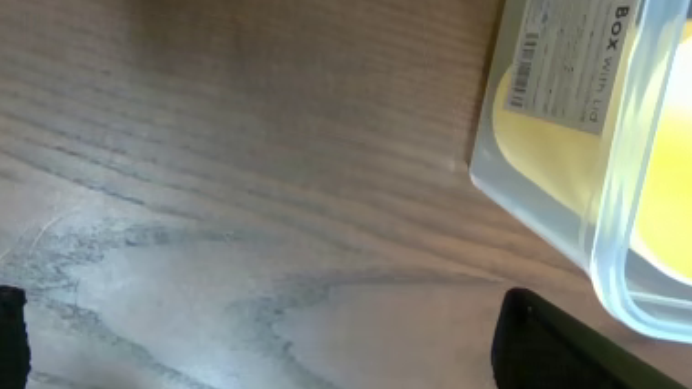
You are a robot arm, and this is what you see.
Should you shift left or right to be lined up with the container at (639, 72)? Right
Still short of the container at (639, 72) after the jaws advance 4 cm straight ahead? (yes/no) Yes
